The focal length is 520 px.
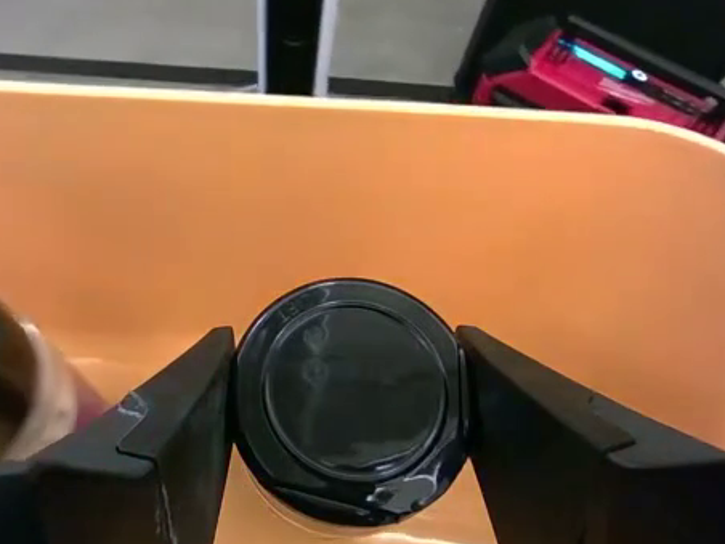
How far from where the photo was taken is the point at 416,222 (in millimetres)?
138

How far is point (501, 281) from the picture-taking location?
152 millimetres

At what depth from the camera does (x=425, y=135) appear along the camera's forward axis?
12.5cm

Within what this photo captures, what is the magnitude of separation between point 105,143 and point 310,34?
1.065m

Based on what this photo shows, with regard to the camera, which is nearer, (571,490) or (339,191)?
(571,490)

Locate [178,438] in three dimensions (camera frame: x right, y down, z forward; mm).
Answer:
(-23, 21, 63)

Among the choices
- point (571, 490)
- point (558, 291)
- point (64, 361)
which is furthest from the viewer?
point (558, 291)

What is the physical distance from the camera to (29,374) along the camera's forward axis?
92 millimetres

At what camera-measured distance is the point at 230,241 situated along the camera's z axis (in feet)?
0.457

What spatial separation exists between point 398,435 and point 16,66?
1751mm

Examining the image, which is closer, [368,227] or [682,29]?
[368,227]

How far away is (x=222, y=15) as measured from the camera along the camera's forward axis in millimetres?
1625

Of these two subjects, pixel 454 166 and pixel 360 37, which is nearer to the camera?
pixel 454 166

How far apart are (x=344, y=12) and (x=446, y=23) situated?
33.8 cm

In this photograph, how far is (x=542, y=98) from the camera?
1087mm

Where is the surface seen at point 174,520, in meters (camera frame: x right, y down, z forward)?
(-0.023, 0.031, 0.062)

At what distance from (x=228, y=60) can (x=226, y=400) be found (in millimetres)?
1624

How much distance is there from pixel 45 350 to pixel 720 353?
157mm

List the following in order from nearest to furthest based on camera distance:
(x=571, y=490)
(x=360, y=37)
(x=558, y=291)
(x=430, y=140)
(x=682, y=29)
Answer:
(x=571, y=490), (x=430, y=140), (x=558, y=291), (x=682, y=29), (x=360, y=37)

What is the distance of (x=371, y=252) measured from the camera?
14.4cm

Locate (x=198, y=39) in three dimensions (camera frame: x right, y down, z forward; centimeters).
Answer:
(-50.7, -72.0, 155.2)

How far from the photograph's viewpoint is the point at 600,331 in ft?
0.513

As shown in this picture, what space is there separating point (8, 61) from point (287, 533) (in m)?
1.724
